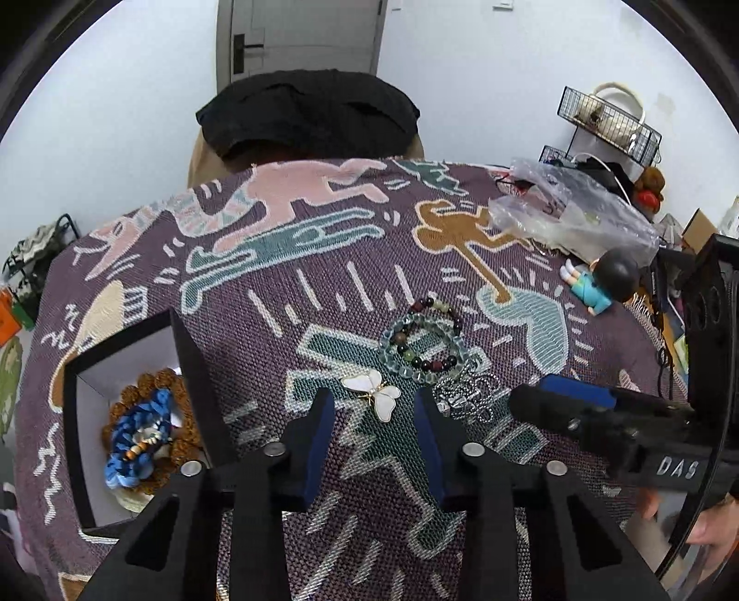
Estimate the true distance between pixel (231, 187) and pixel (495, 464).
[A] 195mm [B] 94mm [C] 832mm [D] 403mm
D
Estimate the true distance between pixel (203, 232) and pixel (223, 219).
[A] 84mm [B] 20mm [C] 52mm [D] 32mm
D
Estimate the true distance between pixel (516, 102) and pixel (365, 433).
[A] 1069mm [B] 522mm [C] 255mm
A
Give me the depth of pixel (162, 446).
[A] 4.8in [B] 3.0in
A
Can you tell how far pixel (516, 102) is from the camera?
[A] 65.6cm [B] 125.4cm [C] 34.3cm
A
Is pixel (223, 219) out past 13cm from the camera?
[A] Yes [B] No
A
